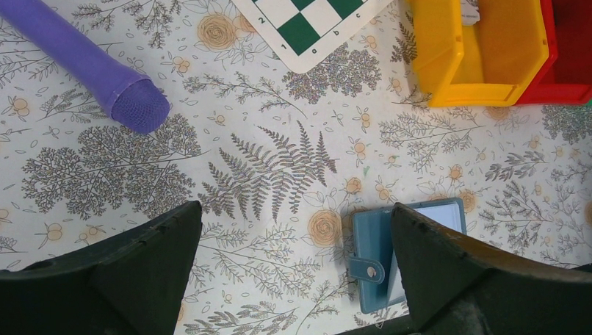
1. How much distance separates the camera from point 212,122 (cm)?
about 32.2 cm
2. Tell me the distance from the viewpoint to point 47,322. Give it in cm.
about 5.9 cm
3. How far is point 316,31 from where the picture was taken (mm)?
about 358 mm
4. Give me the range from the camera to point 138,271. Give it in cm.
about 9.1 cm
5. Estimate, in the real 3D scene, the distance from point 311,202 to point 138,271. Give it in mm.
about 257 mm
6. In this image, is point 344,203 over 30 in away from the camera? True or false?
false
